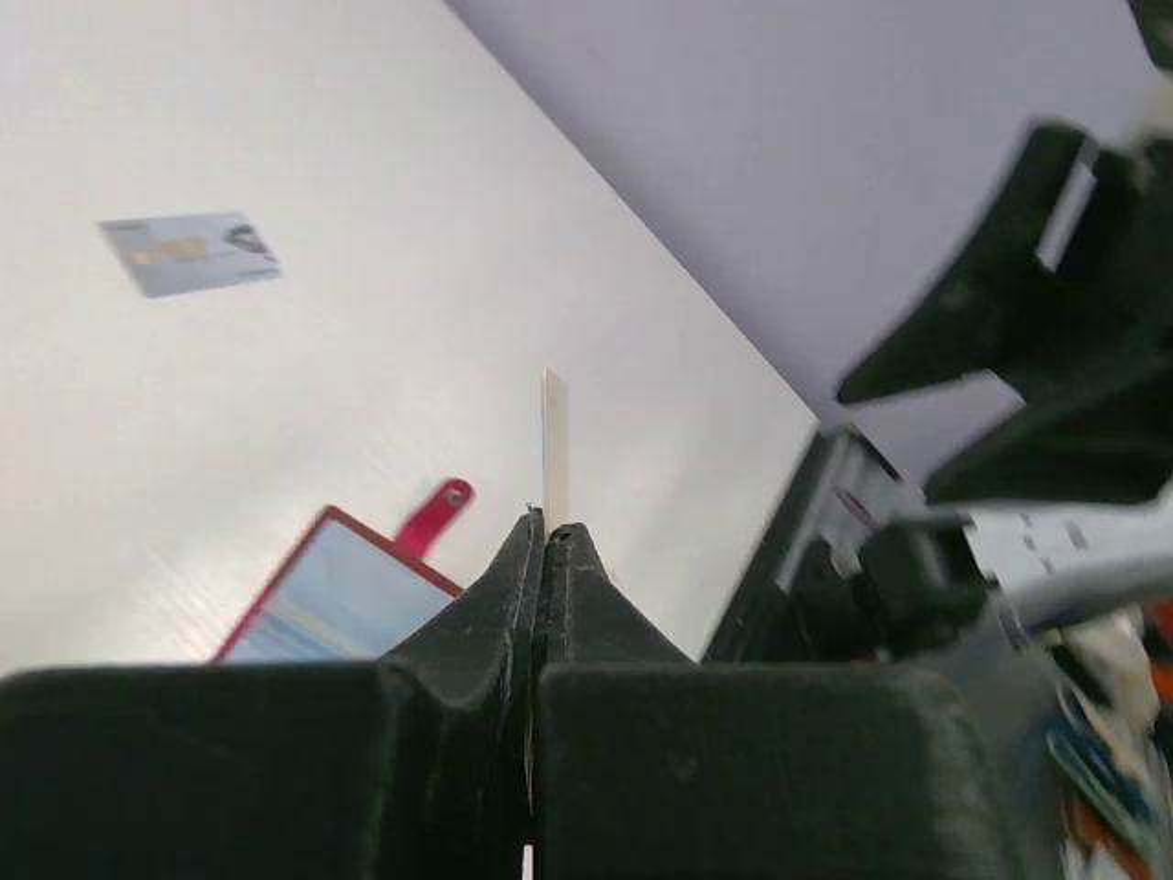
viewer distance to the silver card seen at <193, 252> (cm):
42.4
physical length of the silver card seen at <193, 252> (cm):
8.5
